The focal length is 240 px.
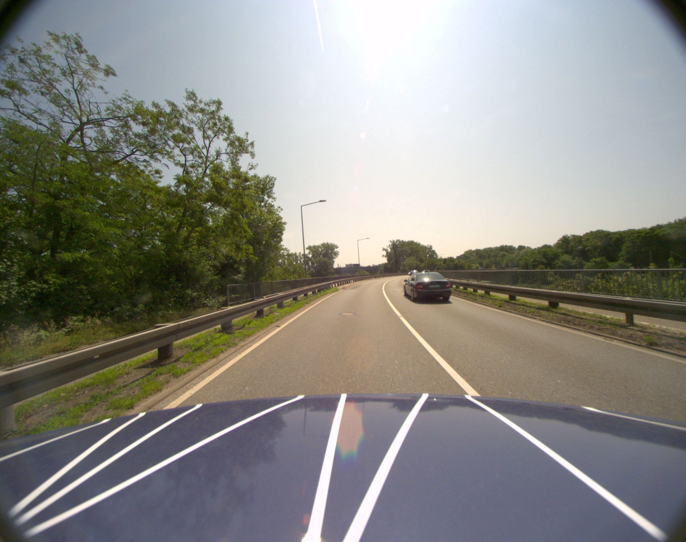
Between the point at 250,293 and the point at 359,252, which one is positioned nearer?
the point at 250,293

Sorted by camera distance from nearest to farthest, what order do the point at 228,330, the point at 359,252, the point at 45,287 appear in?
the point at 228,330
the point at 45,287
the point at 359,252

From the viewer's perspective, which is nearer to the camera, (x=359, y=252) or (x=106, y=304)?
(x=106, y=304)

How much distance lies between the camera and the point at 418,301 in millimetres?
10621

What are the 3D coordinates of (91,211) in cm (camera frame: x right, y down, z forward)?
(-653, -162, 622)

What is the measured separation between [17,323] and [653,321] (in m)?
13.8

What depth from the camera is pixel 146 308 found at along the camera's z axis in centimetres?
810

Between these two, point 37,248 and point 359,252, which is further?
point 359,252

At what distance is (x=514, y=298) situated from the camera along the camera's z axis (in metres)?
8.64

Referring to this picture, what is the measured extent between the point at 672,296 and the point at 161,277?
17292mm

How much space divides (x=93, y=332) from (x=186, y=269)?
415 centimetres

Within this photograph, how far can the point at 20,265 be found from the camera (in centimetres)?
522

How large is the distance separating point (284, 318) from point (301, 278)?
17845mm

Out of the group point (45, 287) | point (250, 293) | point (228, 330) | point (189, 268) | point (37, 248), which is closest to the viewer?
point (228, 330)

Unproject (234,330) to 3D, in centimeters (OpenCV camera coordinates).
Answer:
(-298, 154, 653)

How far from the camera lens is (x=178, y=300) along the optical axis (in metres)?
9.89

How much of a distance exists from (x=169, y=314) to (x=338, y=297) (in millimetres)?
9152

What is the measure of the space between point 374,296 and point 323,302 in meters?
4.28

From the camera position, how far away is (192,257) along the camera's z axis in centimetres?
1129

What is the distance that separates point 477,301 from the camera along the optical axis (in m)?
10.9

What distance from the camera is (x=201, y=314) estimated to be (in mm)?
9830

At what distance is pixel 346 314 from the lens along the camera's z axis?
952cm

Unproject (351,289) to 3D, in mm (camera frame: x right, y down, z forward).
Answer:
(657, 1484, 22499)
